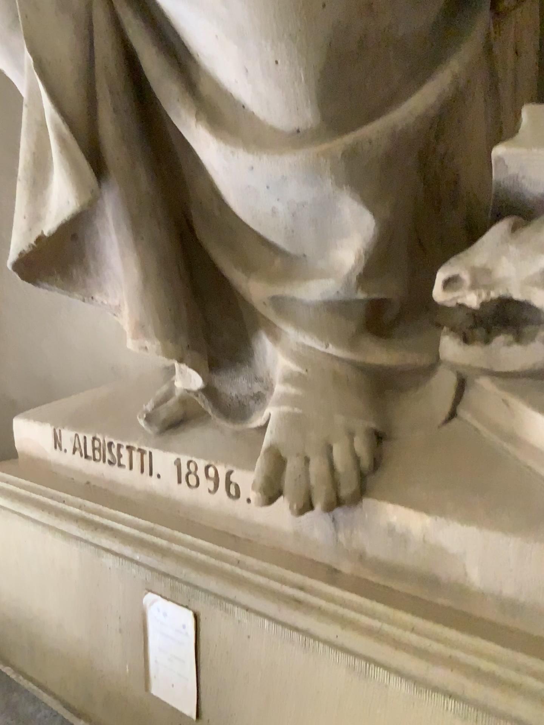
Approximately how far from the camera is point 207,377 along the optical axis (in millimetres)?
1177

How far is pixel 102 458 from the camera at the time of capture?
1383 millimetres

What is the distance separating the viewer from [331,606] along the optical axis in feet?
3.00

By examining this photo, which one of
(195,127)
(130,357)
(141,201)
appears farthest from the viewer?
(130,357)

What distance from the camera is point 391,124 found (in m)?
0.91

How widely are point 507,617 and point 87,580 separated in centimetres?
87

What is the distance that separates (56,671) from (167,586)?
1.69 ft

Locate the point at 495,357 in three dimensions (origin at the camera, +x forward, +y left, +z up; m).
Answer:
(0.96, -0.35, 0.01)

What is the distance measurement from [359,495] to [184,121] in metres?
0.65

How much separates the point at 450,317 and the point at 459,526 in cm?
41

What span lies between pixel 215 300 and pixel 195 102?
0.39 meters

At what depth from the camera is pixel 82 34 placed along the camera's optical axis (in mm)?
1023

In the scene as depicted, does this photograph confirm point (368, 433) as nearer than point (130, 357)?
Yes

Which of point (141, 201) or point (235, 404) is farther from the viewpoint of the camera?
point (235, 404)

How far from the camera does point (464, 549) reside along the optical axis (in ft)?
2.80

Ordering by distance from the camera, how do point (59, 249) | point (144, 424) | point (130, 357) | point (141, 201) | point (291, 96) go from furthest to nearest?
point (130, 357)
point (144, 424)
point (59, 249)
point (141, 201)
point (291, 96)

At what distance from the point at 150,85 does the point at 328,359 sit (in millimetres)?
557

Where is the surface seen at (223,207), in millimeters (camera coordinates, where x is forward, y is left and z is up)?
(1104, 90, 279)

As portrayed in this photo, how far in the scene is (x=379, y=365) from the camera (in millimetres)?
1063

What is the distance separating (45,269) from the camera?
117 cm

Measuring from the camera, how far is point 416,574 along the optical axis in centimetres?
91

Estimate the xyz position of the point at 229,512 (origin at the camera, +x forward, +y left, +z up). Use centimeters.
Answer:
(114, 8, -29)

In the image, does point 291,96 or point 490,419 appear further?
point 490,419
